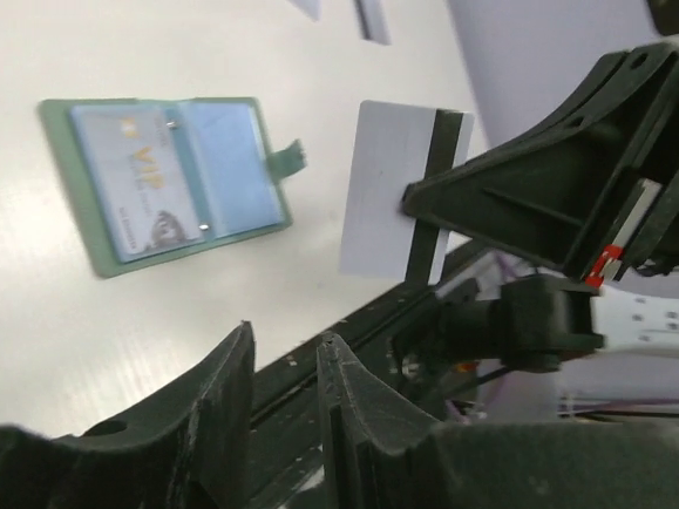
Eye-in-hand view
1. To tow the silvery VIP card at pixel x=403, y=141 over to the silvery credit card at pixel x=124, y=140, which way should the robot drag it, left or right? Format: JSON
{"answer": "left"}
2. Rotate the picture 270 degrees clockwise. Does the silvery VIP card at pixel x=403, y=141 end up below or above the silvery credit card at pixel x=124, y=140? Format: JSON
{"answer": "above"}
